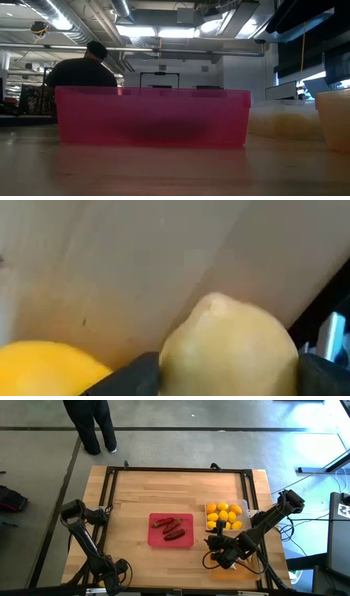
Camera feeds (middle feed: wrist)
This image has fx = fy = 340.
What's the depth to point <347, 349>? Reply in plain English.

Point <347, 349> lies at roughly 13.1 centimetres from the camera.

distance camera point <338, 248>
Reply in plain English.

Point <338, 248> lies at roughly 12.3 centimetres from the camera.

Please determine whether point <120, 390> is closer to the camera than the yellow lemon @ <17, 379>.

Yes

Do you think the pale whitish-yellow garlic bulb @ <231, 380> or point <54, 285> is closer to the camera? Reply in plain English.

Between the pale whitish-yellow garlic bulb @ <231, 380> and point <54, 285>, the one closer to the camera is the pale whitish-yellow garlic bulb @ <231, 380>.

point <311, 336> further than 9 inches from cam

No

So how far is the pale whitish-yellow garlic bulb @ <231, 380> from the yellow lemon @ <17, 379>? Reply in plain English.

The vector from the pale whitish-yellow garlic bulb @ <231, 380> to the yellow lemon @ <17, 379> has a length of 6.7 centimetres.

